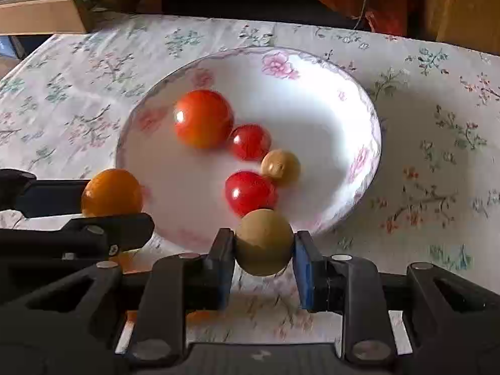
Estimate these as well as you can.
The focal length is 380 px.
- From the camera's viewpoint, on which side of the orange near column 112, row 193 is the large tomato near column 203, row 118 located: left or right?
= right
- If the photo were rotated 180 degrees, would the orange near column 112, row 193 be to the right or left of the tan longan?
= right
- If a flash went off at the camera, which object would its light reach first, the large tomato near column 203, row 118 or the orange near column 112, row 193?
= the orange
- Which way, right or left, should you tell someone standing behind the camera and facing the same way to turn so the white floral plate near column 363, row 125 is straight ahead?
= right
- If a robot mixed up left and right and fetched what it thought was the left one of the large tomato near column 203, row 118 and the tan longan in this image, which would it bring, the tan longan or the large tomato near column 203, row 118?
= the tan longan
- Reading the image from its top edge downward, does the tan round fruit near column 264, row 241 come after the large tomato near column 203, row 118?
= yes
